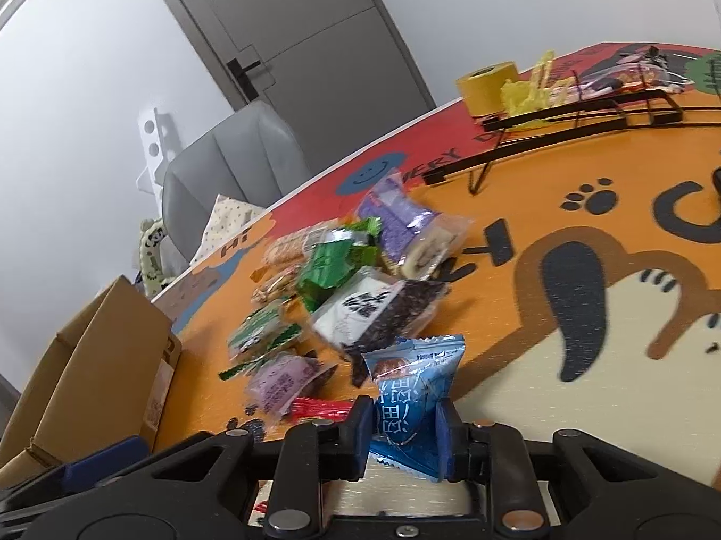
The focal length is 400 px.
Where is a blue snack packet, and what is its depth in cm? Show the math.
Location: (415, 386)
Edge pixels: (403, 468), (416, 339)
Size in the image = sqrt((416 - 403)^2 + (468 - 339)^2) = 130 px
True size: about 4.9 cm
Distance = focal length * true size / size in the image = 400 * 4.9 / 130 = 15.1 cm
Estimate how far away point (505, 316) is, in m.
0.204
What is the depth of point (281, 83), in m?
1.580
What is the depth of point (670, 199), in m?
0.204
